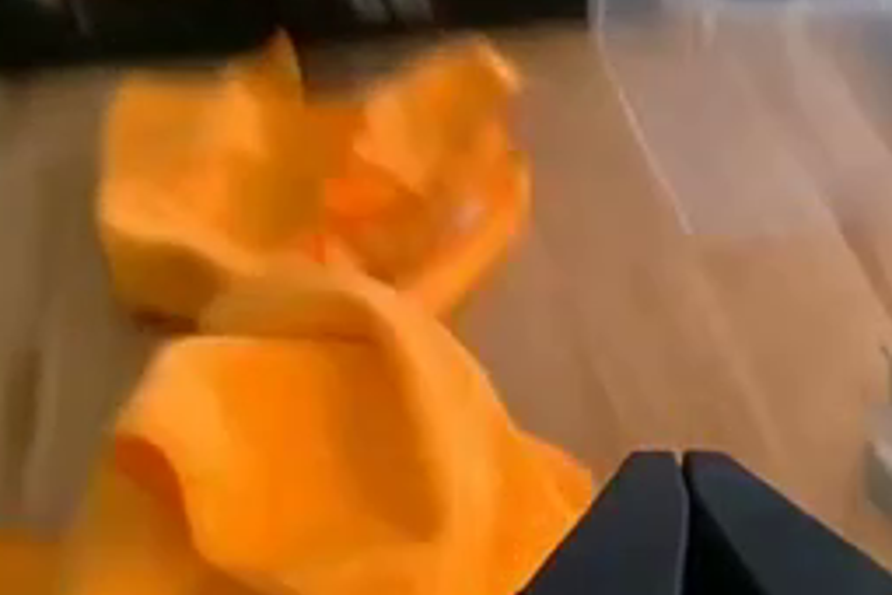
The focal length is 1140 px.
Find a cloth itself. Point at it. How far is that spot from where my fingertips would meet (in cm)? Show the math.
Where the fingertips would meet: at (695, 502), depth ≈ 10.9 cm
Cloth itself: at (264, 180), depth ≈ 59.0 cm
Ahead = object depth - fingertip depth = 59.0 - 10.9 = 48.1 cm
Right of the fingertips ≈ -17.7 cm
Down from the fingertips ≈ -8.5 cm
Straight-line distance = sqrt(ahead^2 + right^2 + down^2) = sqrt(48.1^2 + (-17.7)^2 + (-8.5)^2) = 52.0 cm
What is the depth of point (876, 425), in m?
0.470
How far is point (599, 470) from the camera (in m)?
0.487
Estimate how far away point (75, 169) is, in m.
0.620
